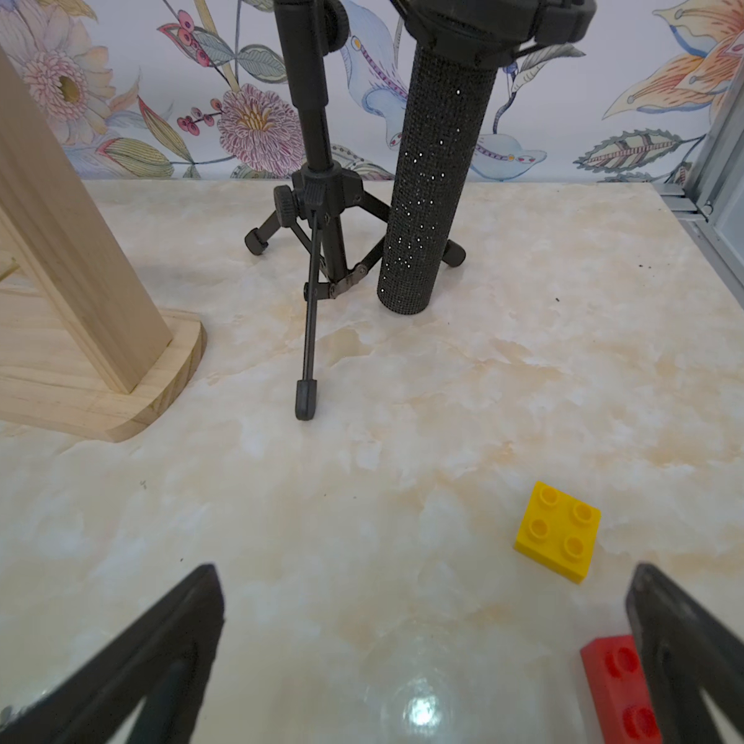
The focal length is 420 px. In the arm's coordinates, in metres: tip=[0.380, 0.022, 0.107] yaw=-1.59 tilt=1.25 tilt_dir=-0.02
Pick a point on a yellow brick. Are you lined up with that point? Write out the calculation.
Yellow brick: at (558, 528)
Spot straight below the gripper: (422, 681)
Gap right in the image ≈ 0.063 m
Gap up in the image ≈ 0.053 m
Image right, in the arm's axes = (cos(yaw), sin(yaw)) = (cos(-1.59), sin(-1.59)) = (-0.019, -1.000)
Image up, in the arm's axes = (-sin(yaw), cos(yaw)) = (1.000, -0.019)
Move = gap right × image right + gap up × image up = 0.063 × (-0.019, -1.000) + 0.053 × (1.000, -0.019) = (0.052, -0.064) m
Target = tip + move = (0.380, 0.022) + (0.052, -0.064) = (0.432, -0.042) m
Length of the move = √(0.052² + (-0.064)²) = 0.082 m
Lined up (within 0.02 m)? 0.082 ≥ 0.02, so no
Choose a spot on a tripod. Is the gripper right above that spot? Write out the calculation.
Tripod: at (323, 192)
Spot straight below the gripper: (422, 681)
Gap right in the image ≈ -0.059 m
Gap up in the image ≈ 0.192 m
Image right, in the arm's axes = (cos(yaw), sin(yaw)) = (cos(-1.59), sin(-1.59)) = (-0.019, -1.000)
Image up, in the arm's axes = (-sin(yaw), cos(yaw)) = (1.000, -0.019)
Move = gap right × image right + gap up × image up = -0.059 × (-0.019, -1.000) + 0.192 × (1.000, -0.019) = (0.193, 0.055) m
Target = tip + move = (0.380, 0.022) + (0.193, 0.055) = (0.573, 0.077) m
Length of the move = √(0.193² + 0.055²) = 0.201 m
Lined up (within 0.02 m)? 0.201 ≥ 0.02, so no
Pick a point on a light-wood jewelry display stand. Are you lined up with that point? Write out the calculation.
Light-wood jewelry display stand: at (62, 354)
Spot straight below the gripper: (422, 681)
Gap right in the image ≈ -0.220 m
Gap up in the image ≈ 0.144 m
Image right, in the arm's axes = (cos(yaw), sin(yaw)) = (cos(-1.59), sin(-1.59)) = (-0.019, -1.000)
Image up, in the arm's axes = (-sin(yaw), cos(yaw)) = (1.000, -0.019)
Move = gap right × image right + gap up × image up = -0.220 × (-0.019, -1.000) + 0.144 × (1.000, -0.019) = (0.148, 0.217) m
Target = tip + move = (0.380, 0.022) + (0.148, 0.217) = (0.528, 0.239) m
Length of the move = √(0.148² + 0.217²) = 0.263 m
Lined up (within 0.02 m)? 0.263 ≥ 0.02, so no
